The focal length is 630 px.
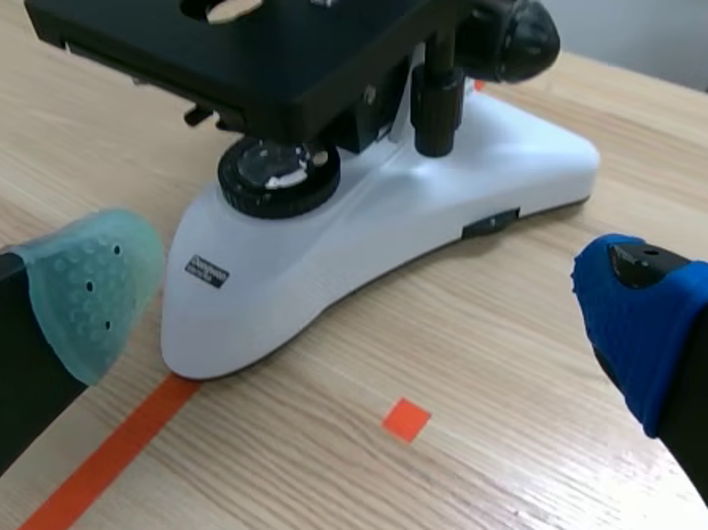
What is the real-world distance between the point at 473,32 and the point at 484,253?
5.44 inches

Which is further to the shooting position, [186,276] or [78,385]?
[186,276]

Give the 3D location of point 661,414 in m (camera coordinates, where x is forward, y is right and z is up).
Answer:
(0.100, 0.051, -0.025)

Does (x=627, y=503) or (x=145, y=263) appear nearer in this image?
(x=145, y=263)

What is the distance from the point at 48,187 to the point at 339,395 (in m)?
0.269

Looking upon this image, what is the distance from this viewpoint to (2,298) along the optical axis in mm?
97

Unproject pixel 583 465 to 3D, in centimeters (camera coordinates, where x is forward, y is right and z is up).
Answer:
(30.2, 11.4, -10.0)

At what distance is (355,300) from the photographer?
14.83 inches

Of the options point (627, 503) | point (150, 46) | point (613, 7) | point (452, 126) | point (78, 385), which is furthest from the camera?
point (613, 7)

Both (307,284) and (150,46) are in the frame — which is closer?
(150,46)

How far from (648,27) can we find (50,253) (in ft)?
4.794

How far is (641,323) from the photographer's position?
0.328 feet

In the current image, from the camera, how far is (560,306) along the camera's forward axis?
366 mm

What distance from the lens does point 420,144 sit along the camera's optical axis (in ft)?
1.090

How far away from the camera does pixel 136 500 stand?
0.305 m

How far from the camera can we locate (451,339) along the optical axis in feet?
1.166

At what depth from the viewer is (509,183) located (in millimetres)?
382

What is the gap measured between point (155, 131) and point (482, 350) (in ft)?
1.011

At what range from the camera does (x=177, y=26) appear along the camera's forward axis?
23.5cm

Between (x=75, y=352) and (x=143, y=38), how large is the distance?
0.509ft

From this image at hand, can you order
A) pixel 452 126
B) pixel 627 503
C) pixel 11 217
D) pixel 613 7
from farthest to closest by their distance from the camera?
1. pixel 613 7
2. pixel 11 217
3. pixel 452 126
4. pixel 627 503

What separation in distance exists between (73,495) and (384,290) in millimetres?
191

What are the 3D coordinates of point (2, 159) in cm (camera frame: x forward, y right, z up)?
(47.8, -25.8, 7.8)
